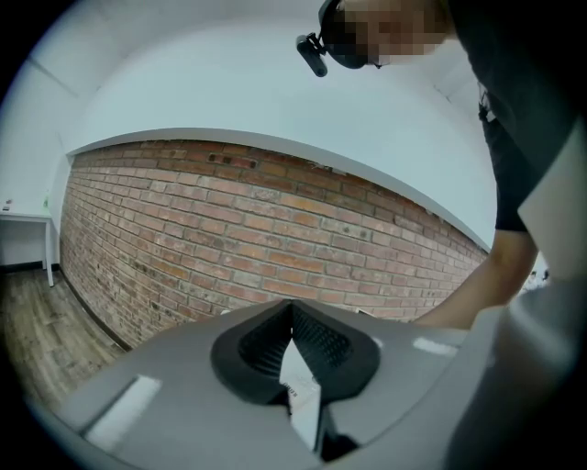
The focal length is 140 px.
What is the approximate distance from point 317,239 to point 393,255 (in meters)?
0.389

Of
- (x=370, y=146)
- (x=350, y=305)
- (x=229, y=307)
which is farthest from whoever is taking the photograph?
(x=350, y=305)

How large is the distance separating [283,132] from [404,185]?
1.629 ft

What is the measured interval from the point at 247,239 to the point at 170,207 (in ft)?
1.256

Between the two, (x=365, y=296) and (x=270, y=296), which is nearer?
(x=270, y=296)

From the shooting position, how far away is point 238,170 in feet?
1.656

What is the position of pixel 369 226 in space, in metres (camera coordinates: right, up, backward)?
(0.324, 0.038, -0.561)

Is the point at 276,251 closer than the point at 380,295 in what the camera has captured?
Yes

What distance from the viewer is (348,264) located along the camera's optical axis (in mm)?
548

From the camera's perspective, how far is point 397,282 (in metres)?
0.580

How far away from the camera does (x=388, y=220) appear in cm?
57.4

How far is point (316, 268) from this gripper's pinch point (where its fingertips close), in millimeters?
437

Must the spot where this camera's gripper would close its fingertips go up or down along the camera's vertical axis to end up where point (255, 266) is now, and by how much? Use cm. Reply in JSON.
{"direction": "down", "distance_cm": 6.7}

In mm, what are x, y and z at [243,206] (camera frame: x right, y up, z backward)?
(-195, 111, -506)

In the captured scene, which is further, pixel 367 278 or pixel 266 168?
pixel 367 278

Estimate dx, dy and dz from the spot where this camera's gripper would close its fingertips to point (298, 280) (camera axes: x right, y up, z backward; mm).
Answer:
(7, -124, -414)

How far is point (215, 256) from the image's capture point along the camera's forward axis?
1.612 ft

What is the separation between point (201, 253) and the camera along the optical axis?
0.485 meters

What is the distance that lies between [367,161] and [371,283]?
1.652 feet

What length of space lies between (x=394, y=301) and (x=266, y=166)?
2.879 ft

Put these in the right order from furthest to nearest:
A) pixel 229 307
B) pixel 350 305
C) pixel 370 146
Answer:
pixel 350 305
pixel 229 307
pixel 370 146

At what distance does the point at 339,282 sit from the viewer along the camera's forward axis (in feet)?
1.781

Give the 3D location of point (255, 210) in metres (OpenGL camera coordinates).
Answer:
(-0.149, 0.092, -0.511)

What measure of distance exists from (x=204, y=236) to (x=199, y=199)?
0.496 ft

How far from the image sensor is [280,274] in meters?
0.517

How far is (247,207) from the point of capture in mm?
508

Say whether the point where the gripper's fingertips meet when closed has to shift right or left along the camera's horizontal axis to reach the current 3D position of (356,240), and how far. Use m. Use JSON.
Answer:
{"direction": "right", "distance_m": 0.251}
